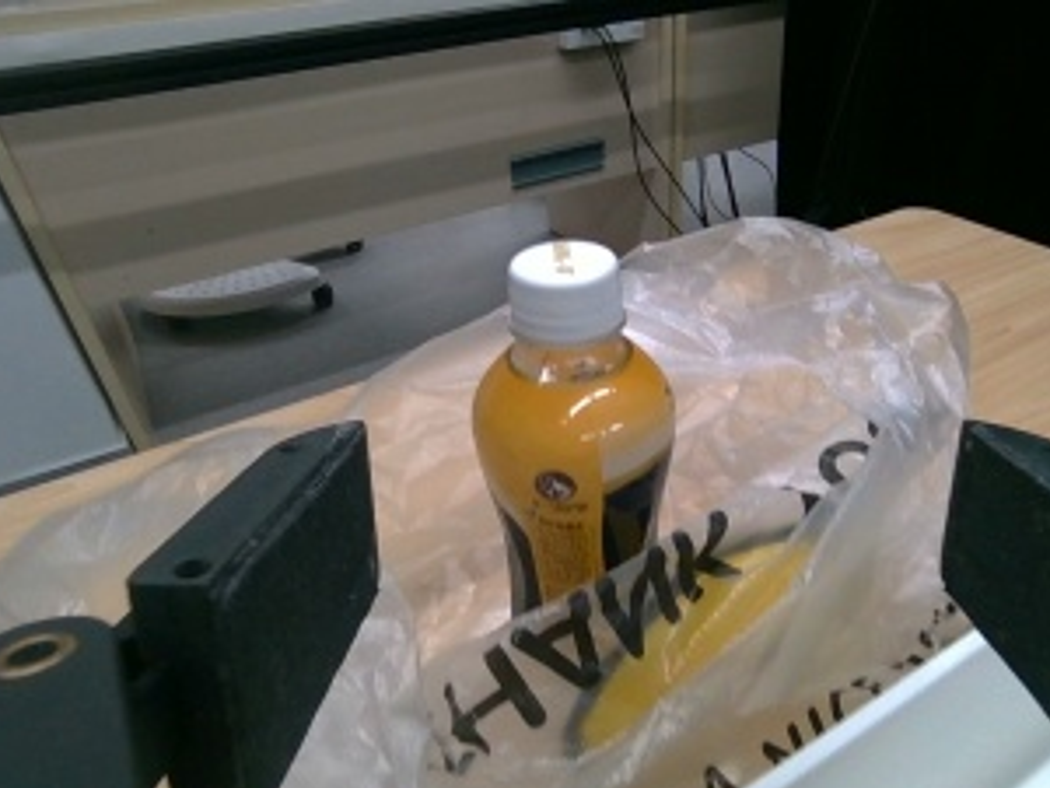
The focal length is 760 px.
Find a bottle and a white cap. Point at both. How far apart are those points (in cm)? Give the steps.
Bottle: pixel (572, 401), depth ≈ 20.3 cm
White cap: pixel (568, 309), depth ≈ 19.3 cm
Difference in the image plane ≈ 2.3 cm
Depth difference = 20.3 - 19.3 = 1.0 cm
Straight-line distance = √(difference in the image plane² + depth difference²) = √(2.3² + 1.0²) = 2.5 cm
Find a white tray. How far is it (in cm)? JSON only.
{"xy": [950, 761], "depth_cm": 20.9}
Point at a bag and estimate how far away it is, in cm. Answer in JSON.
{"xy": [572, 723], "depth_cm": 21.1}
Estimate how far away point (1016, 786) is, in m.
0.24
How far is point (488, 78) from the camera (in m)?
1.37
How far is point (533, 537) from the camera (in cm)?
22.4
